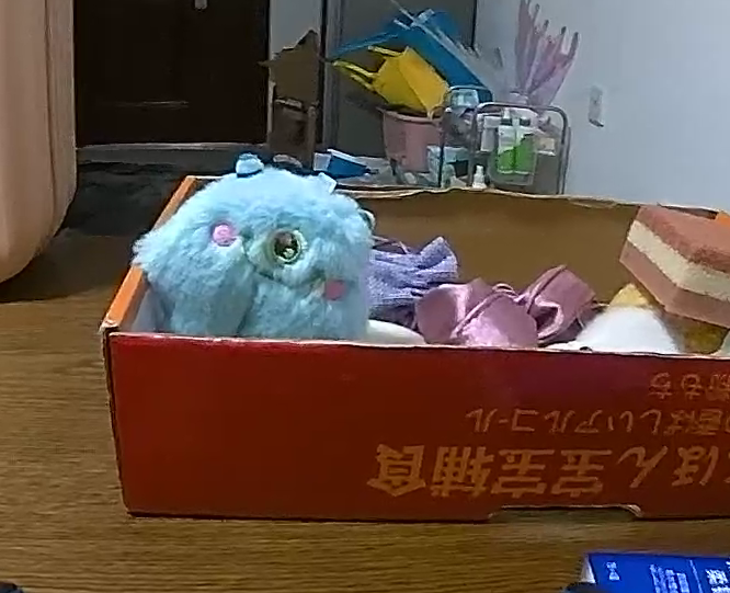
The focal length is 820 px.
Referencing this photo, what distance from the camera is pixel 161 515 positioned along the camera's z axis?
10.93 inches

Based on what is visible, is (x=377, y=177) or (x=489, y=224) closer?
(x=489, y=224)

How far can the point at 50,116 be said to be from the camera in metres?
0.467

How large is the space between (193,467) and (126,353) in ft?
0.155

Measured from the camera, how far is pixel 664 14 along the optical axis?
151.9 centimetres

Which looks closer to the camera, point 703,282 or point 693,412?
point 693,412

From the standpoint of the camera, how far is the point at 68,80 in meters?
0.514

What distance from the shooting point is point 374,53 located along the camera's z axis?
109.72 inches

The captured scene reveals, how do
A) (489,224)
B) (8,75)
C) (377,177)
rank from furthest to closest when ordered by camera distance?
1. (377,177)
2. (489,224)
3. (8,75)

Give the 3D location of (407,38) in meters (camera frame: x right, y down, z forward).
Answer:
(0.149, -0.861, 2.648)

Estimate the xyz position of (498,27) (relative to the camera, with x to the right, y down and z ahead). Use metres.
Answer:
(0.457, -0.911, 2.653)

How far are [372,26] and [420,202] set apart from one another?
2632mm

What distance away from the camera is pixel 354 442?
26.8cm

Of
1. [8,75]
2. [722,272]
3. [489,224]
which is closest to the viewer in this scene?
[722,272]

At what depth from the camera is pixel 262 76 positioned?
4.708m

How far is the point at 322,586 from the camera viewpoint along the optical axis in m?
0.250

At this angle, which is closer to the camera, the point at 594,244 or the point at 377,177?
the point at 594,244

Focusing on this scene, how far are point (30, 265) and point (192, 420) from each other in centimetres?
30.6

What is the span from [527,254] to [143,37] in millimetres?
4520

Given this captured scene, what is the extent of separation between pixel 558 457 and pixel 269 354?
107 millimetres

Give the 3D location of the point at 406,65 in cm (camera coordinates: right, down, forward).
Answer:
(14.2, -75.9, 262.0)

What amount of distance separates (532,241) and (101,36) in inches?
179.56

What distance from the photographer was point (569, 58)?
2.039 m
